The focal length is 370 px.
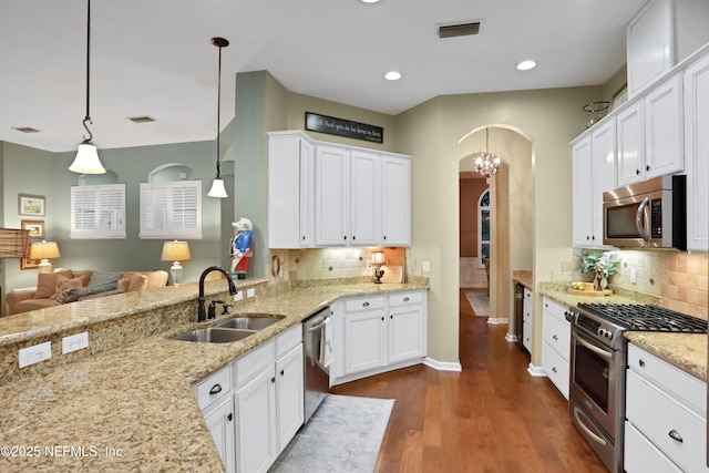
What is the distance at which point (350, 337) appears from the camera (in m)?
3.68

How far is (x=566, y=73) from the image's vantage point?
349cm

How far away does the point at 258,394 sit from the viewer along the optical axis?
208cm

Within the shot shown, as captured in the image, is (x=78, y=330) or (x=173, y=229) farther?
(x=173, y=229)

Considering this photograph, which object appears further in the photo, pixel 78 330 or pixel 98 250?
pixel 98 250

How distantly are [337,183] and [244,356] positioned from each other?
91.5 inches

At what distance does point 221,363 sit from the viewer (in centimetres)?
167

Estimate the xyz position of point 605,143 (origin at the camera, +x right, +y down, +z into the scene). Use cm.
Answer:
(203, -75, 295)

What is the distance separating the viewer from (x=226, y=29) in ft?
9.15

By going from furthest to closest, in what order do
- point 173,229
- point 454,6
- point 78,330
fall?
point 173,229
point 454,6
point 78,330

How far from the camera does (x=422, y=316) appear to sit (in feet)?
13.6

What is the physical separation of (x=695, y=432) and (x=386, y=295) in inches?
101

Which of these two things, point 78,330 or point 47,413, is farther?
point 78,330

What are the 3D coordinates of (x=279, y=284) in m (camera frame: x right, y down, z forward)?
(-0.75, 0.48, 3.68)

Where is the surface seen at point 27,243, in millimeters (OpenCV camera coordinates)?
(-3695, 75, 4121)

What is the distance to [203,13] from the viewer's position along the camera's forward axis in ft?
8.52

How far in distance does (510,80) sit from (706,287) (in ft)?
7.94

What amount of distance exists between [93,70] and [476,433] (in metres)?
4.75

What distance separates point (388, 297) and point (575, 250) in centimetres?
200

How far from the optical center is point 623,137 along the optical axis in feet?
8.82

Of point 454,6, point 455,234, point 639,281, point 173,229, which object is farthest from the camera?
point 173,229

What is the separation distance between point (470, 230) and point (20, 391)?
10.6 metres

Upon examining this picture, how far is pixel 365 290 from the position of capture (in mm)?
3785
